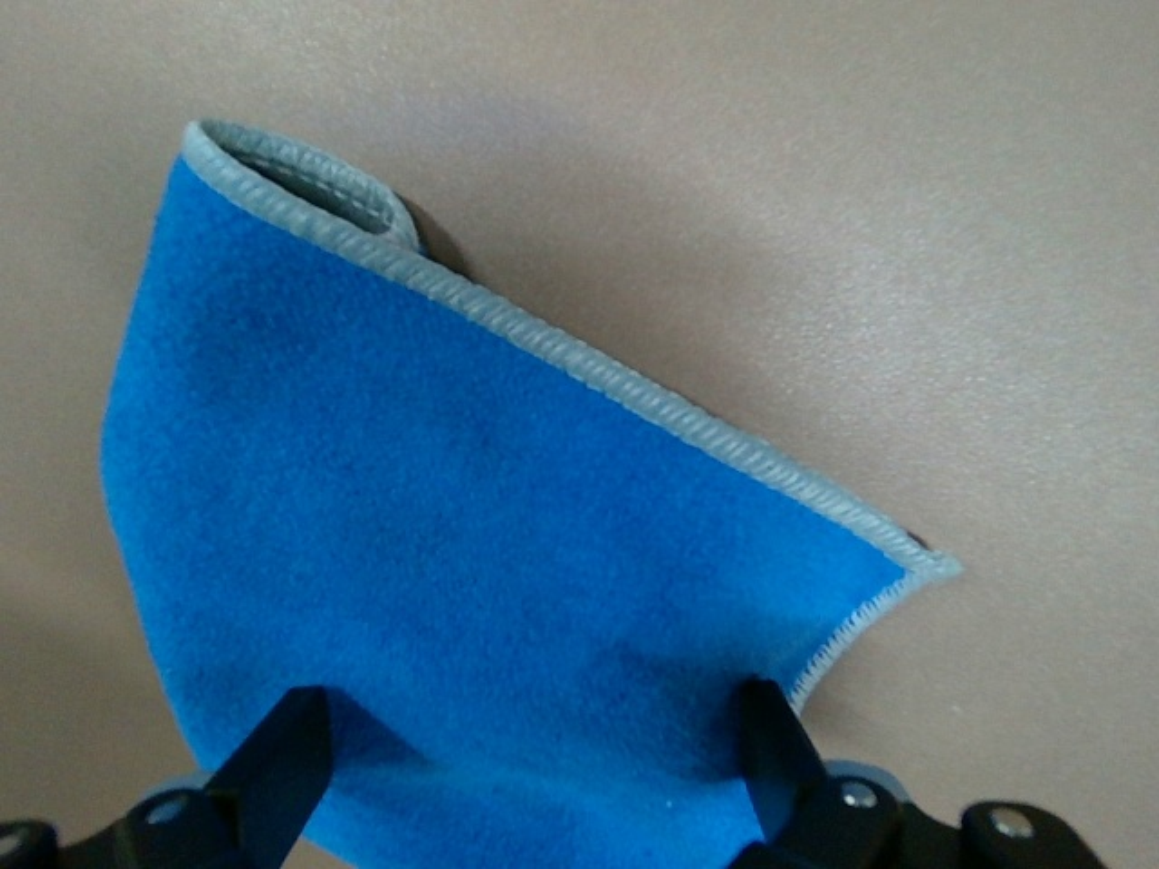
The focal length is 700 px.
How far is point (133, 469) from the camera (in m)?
0.133
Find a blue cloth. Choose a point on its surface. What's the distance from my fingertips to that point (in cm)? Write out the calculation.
Where the fingertips would meet: pixel (537, 692), depth ≈ 16.4 cm
Blue cloth: pixel (392, 496), depth ≈ 13.4 cm
Forward = object depth − fingertip depth = 13.4 − 16.4 = -3.0 cm
Right of the fingertips ≈ -2.6 cm
Down from the fingertips ≈ -4.8 cm
Straight-line distance = √(forward² + right² + down²) = √((-3.0)² + (-2.6)² + (-4.8)²) = 6.2 cm
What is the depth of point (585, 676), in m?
0.138
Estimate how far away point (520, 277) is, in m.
0.141
